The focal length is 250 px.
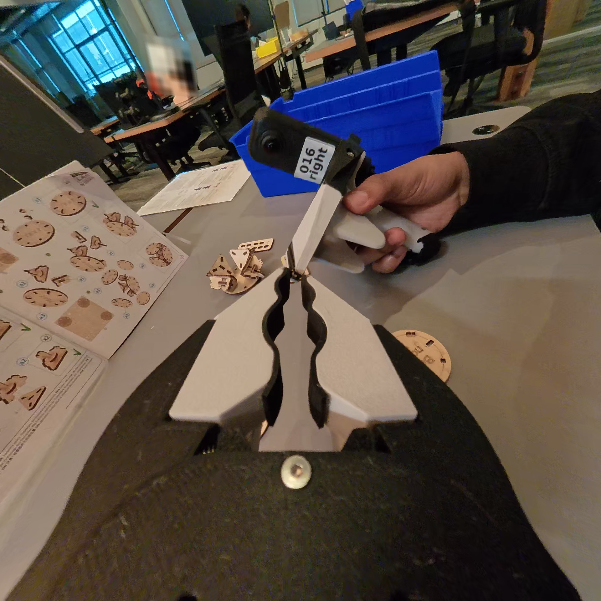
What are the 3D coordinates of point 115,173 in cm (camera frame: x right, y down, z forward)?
(-310.7, -213.5, 423.2)

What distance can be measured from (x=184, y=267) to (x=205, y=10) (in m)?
6.677

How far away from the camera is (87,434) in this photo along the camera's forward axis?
233mm

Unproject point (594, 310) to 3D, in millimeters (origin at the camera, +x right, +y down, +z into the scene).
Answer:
(211, 7, 181)

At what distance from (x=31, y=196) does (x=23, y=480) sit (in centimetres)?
27.8

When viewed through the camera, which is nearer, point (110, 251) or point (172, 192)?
point (110, 251)

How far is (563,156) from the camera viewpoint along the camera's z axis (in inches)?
8.46

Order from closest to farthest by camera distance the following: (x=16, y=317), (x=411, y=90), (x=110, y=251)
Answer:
(x=16, y=317)
(x=110, y=251)
(x=411, y=90)

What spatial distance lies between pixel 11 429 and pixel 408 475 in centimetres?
32.7

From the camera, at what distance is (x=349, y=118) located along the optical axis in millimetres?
317

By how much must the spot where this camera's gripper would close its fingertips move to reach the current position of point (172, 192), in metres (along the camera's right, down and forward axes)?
(-0.317, -0.252, 0.473)

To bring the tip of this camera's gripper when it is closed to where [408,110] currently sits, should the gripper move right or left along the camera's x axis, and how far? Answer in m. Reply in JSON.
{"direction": "right", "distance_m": 0.125}

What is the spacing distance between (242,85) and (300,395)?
94.29 inches

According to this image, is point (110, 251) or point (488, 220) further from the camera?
point (110, 251)

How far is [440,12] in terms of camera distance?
1.035m

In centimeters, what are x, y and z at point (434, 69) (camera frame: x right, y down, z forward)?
(21.2, -36.6, 40.0)

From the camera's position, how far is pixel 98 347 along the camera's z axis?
11.27 inches

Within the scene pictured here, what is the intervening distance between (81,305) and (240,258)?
18.2cm

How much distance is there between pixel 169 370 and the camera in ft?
0.250

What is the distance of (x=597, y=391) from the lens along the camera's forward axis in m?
0.151

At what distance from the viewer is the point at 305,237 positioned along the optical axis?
15.4cm

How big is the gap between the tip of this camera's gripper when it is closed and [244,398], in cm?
9.5

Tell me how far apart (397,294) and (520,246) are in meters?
0.121

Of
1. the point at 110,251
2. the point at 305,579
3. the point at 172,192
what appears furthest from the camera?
the point at 172,192

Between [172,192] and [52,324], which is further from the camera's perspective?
[172,192]

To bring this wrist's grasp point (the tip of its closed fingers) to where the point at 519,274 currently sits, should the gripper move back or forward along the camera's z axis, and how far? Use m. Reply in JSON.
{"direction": "forward", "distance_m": 0.065}

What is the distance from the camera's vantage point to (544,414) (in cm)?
15.2
